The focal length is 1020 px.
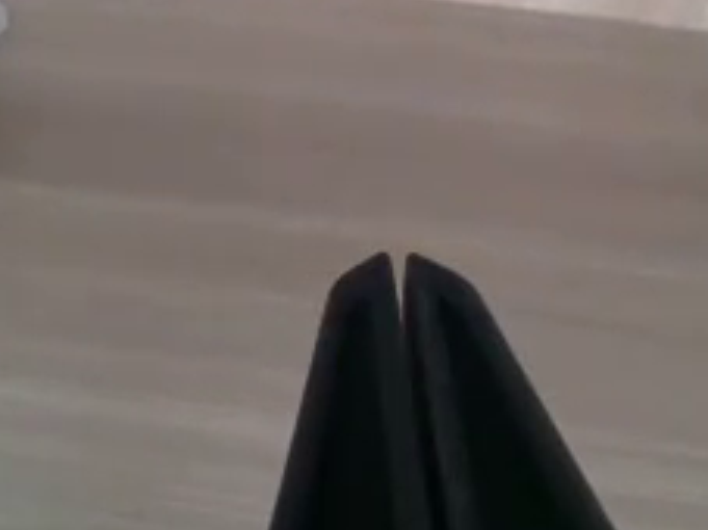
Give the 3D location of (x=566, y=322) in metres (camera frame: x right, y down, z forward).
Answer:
(0.112, 0.031, 0.545)

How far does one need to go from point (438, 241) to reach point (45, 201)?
0.740 feet

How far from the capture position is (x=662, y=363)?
53.2 cm

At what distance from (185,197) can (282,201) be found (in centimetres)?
5.6

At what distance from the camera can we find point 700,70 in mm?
682

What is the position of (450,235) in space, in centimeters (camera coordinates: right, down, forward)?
(5.4, -1.6, 58.1)

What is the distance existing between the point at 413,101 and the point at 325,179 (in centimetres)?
8.8

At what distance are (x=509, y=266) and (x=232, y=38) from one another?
0.250 metres

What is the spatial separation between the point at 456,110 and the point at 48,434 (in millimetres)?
322

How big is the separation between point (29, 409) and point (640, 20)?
47.4cm

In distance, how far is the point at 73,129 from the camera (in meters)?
0.617

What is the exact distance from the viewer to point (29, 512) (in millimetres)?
456

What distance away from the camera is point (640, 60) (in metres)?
0.685

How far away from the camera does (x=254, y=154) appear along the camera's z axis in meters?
0.612

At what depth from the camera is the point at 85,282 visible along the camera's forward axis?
545 millimetres

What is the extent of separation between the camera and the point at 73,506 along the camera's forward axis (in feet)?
1.508

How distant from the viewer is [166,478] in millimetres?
472

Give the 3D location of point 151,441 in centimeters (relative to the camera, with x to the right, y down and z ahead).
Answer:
(-9.9, 8.6, 48.4)
